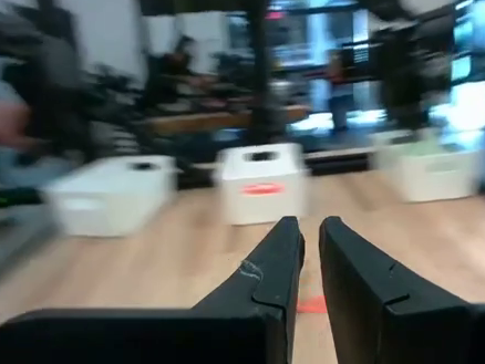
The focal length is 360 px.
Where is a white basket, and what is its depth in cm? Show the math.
Location: (106, 198)
Endpoints: (44, 196), (173, 196)
Apparent span = 173 − 44 = 129 px
Actual span ≈ 21.4 cm
Depth = focal length × actual span ÷ apparent span = 360 × 21.4 ÷ 129 = 59.7 cm
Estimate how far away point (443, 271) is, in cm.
41.1
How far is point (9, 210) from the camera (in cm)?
67.8
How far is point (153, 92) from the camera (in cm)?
218.0
